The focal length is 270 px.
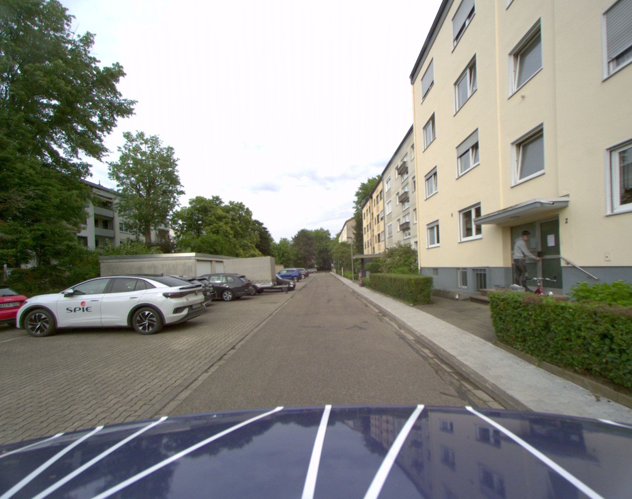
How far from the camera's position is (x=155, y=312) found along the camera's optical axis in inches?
282

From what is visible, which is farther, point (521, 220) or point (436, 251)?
point (436, 251)

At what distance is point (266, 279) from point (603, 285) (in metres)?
15.4

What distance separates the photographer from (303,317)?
9.34 meters

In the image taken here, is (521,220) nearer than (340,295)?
Yes

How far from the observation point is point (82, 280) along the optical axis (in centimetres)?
1700

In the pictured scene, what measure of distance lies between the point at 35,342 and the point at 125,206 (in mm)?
34264

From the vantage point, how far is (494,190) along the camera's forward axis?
916 centimetres

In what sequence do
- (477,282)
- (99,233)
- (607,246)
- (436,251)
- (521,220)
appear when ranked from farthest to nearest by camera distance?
(99,233) → (436,251) → (477,282) → (521,220) → (607,246)

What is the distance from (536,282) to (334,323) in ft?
19.7

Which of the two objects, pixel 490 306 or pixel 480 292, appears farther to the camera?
pixel 480 292

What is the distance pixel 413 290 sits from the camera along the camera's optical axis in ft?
29.8

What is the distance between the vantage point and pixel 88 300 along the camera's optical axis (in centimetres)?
734

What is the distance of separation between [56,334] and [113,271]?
1133 centimetres

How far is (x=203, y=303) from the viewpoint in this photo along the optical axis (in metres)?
8.54

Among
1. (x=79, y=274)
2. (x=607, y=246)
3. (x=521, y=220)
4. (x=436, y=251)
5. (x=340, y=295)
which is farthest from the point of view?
(x=79, y=274)

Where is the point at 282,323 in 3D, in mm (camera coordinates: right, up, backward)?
(-1023, -2359, -8572)

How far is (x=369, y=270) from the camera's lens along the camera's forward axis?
2155 centimetres

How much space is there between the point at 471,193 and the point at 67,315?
13.5 meters

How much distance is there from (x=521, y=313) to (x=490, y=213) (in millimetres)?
6785

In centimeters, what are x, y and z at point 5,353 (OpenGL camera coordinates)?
(-710, -242, -650)

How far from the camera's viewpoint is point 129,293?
736cm

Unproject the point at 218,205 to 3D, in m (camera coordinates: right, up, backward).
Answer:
(-15.55, 6.84, -45.60)
